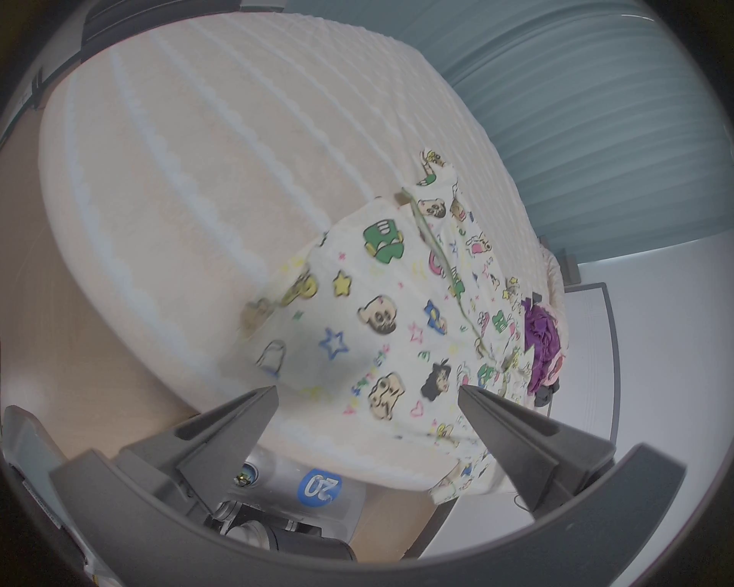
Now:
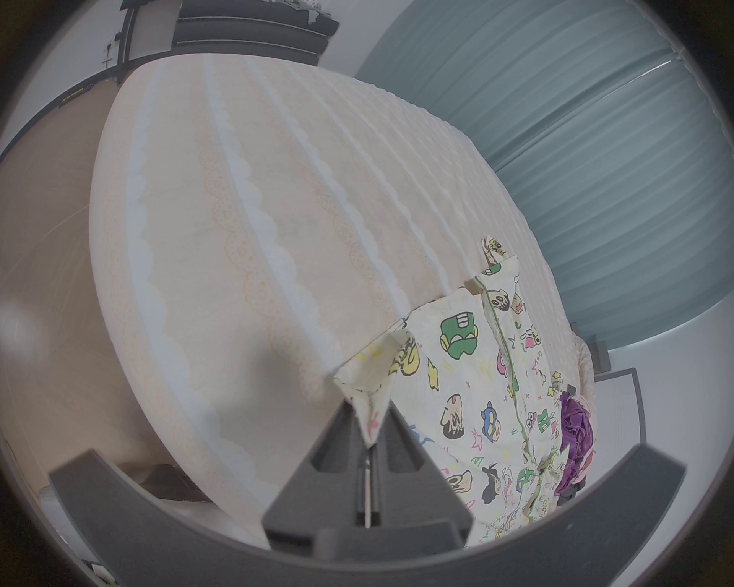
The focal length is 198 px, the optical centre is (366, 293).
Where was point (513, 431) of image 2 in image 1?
[462, 328]
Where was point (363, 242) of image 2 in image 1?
[277, 173]
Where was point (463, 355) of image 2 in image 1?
[393, 260]
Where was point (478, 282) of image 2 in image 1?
[405, 192]
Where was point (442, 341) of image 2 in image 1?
[368, 248]
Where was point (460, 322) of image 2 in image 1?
[382, 229]
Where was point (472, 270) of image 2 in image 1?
[404, 183]
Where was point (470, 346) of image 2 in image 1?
[397, 251]
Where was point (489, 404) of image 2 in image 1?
[429, 302]
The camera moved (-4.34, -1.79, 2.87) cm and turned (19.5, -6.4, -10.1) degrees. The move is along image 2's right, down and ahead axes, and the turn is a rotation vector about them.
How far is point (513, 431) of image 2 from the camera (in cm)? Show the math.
Same point in image 1: (462, 328)
Lens distortion: too large to triangulate
Estimated depth: about 18.5 cm
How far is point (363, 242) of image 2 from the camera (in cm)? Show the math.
Same point in image 1: (277, 173)
Lens distortion: too large to triangulate
Estimated depth: about 16.0 cm
